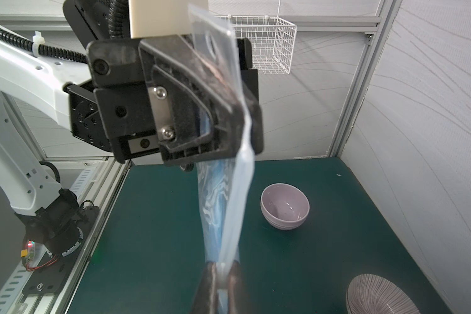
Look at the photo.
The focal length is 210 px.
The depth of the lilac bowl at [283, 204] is 57.8 cm.
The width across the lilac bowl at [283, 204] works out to 11.8 cm.
